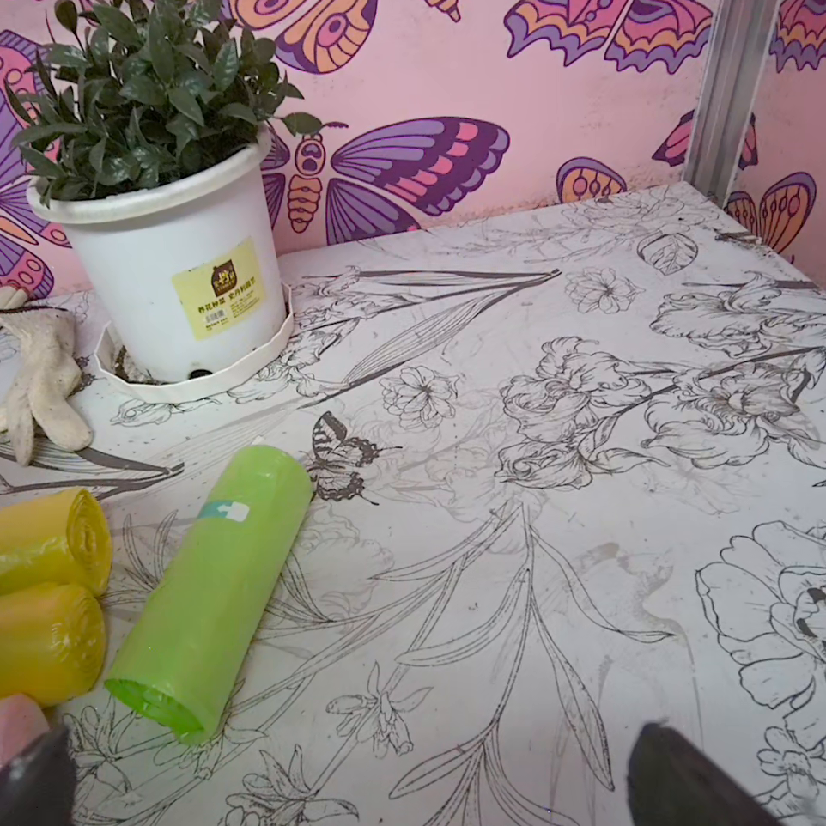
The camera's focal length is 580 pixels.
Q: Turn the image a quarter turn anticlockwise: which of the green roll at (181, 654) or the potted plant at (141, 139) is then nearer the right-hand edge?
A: The green roll.
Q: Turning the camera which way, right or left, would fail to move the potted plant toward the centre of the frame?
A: Right.
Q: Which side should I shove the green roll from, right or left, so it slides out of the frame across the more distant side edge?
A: Left.
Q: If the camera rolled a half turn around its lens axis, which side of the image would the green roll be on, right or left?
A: Right.
